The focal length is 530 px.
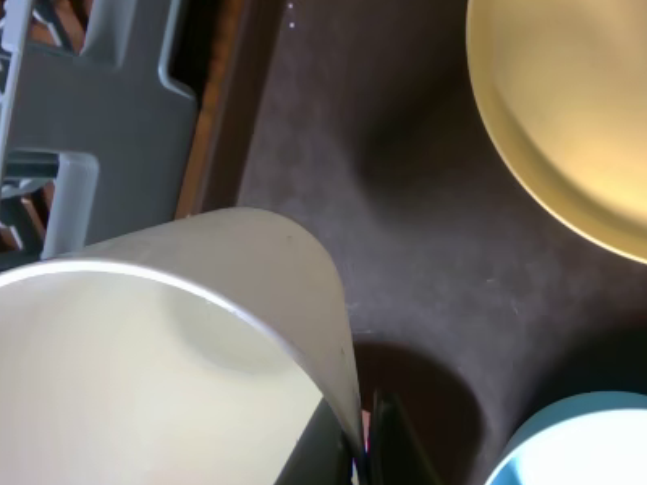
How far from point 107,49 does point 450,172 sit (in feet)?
0.482

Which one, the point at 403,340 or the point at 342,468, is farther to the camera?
the point at 403,340

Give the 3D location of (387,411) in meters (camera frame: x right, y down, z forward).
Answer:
(0.011, 0.028, 0.085)

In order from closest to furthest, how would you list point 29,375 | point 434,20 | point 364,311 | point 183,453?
point 29,375
point 183,453
point 434,20
point 364,311

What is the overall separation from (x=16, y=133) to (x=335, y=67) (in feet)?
0.426

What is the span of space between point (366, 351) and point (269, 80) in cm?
13.6

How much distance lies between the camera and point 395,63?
0.230 metres

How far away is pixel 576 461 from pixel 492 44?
0.181 metres

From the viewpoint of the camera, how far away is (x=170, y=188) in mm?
263

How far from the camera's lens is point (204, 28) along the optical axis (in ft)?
0.825

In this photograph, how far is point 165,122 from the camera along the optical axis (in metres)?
0.244

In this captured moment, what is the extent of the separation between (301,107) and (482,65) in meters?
0.084

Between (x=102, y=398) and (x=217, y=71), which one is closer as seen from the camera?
(x=102, y=398)

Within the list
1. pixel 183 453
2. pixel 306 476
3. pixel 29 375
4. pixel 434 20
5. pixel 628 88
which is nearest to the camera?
pixel 306 476

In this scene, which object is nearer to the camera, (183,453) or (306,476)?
(306,476)

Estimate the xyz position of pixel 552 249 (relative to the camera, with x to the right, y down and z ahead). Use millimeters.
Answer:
(98, 3, 218)

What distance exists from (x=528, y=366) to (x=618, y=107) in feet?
0.377

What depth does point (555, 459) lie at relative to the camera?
224 mm

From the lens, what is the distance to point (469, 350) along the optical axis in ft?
0.766

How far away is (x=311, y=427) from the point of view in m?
0.081

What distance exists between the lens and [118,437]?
0.417 feet

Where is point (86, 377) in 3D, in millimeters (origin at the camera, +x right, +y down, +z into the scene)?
(-55, 32, 125)

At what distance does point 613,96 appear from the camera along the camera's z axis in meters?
0.203
